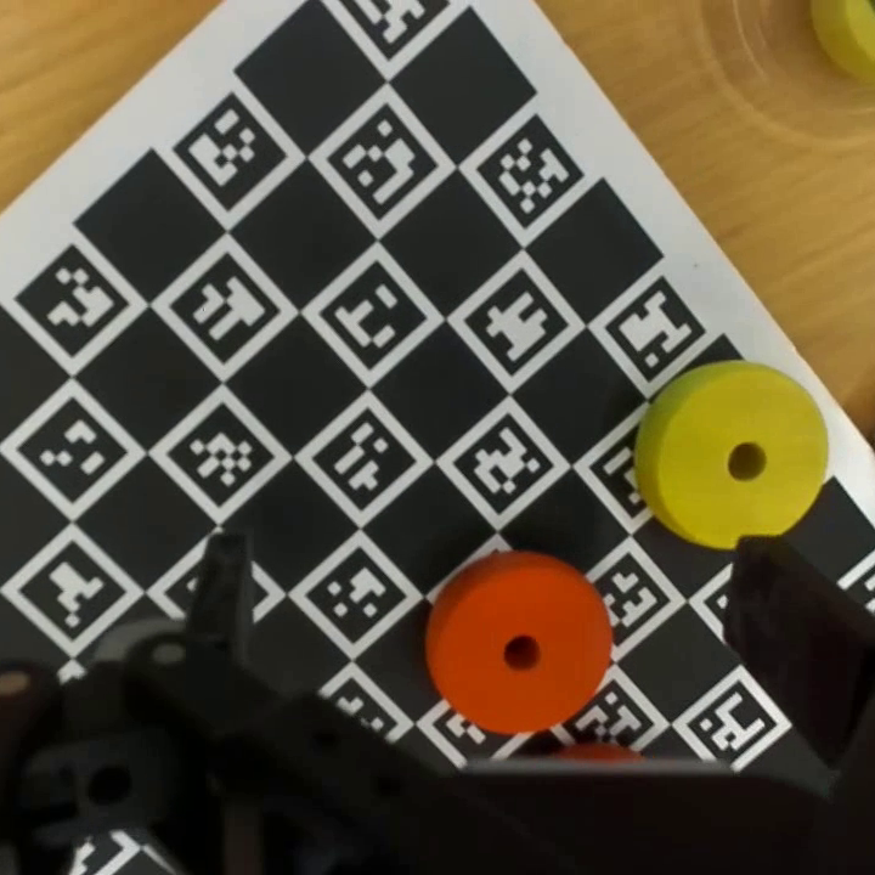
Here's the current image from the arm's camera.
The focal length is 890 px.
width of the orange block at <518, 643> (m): 0.04
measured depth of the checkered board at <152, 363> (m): 0.17
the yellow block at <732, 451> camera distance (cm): 18
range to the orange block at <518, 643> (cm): 18
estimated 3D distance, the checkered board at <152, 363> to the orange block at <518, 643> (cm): 9
